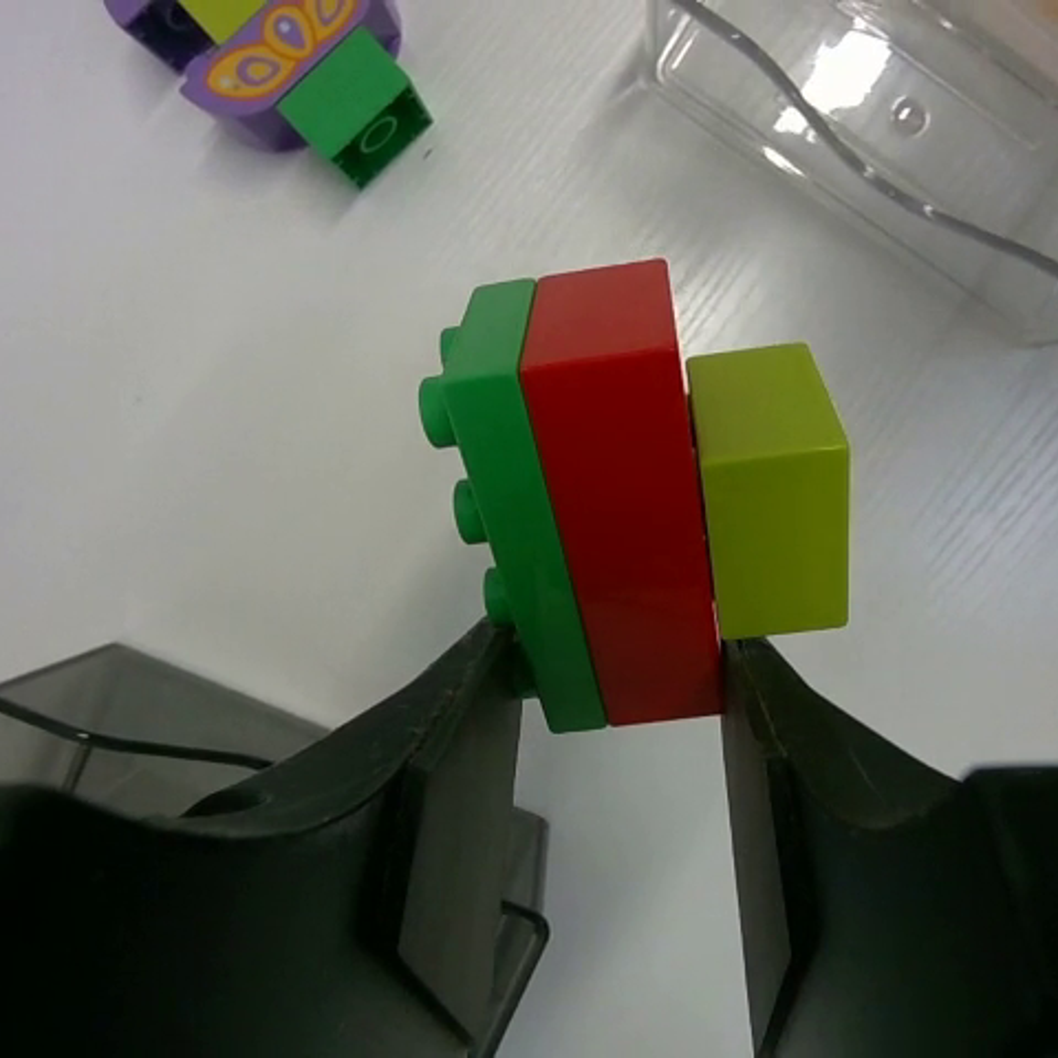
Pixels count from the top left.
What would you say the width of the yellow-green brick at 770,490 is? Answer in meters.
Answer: 0.019 meters
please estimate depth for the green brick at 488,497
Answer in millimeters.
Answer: 112 millimeters
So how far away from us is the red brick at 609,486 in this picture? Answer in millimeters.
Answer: 111 millimeters
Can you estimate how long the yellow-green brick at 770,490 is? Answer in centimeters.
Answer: 4.2 centimeters
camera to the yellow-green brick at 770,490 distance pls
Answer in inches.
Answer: 4.4 inches
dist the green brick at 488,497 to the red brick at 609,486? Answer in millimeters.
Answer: 16 millimeters
